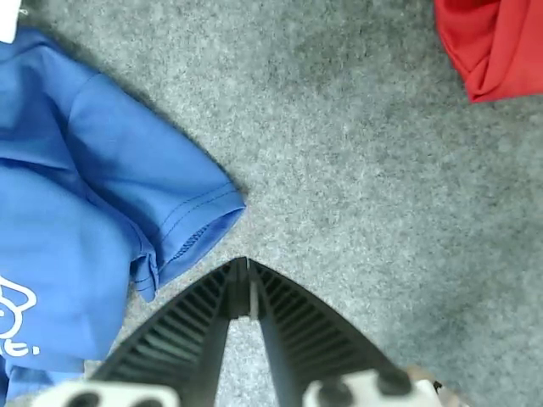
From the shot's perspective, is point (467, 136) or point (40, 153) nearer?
point (40, 153)

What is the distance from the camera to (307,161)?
21.0 cm

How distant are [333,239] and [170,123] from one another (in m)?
0.112

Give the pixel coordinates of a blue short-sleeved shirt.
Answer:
(76, 195)

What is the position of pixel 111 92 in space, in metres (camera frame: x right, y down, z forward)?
(-0.079, -0.056, 0.192)

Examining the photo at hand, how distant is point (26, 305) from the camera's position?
7.83 inches

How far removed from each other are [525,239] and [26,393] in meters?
0.323

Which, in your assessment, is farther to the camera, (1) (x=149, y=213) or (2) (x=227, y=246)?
(2) (x=227, y=246)

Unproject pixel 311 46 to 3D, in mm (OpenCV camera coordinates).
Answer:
(21, -79, 192)

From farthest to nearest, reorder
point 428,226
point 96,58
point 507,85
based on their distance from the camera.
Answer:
point 428,226, point 96,58, point 507,85

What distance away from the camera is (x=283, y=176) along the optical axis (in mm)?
213

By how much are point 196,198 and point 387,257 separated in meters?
0.115

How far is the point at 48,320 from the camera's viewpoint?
0.665 ft

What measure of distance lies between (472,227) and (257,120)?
0.444ft

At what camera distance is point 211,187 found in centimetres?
20.5

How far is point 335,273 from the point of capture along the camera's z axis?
228 millimetres

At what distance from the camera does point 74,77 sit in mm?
189

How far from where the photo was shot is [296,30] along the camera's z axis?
190mm
